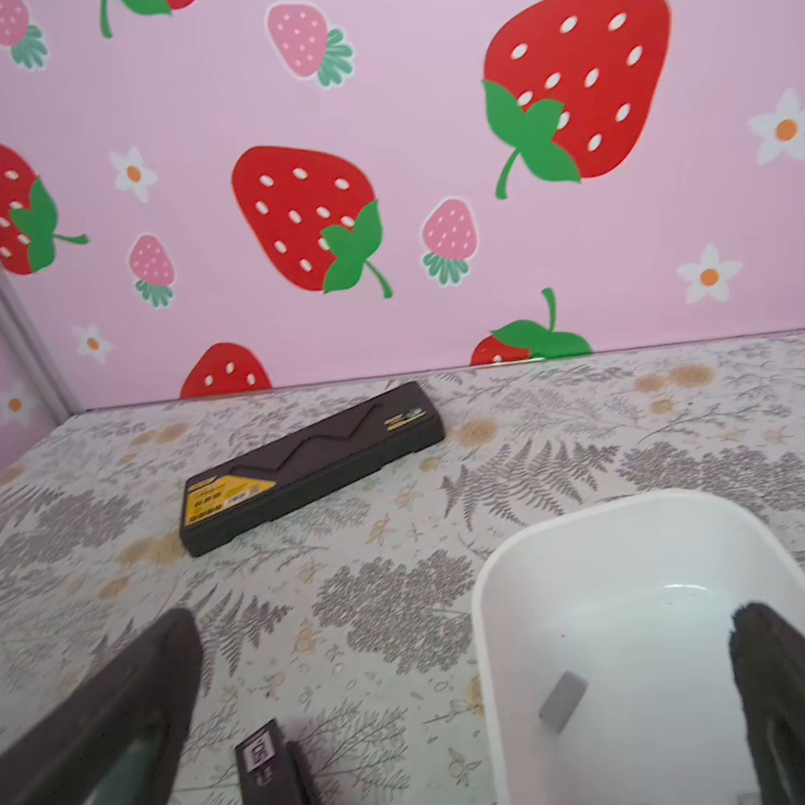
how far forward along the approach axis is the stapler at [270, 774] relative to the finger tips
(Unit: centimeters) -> 8.6
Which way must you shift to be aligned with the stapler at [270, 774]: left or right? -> left
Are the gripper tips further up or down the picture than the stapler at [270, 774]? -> up
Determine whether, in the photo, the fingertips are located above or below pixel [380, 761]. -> above
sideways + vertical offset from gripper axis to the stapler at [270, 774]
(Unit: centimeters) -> 9.4 to the left, then 21.7 down
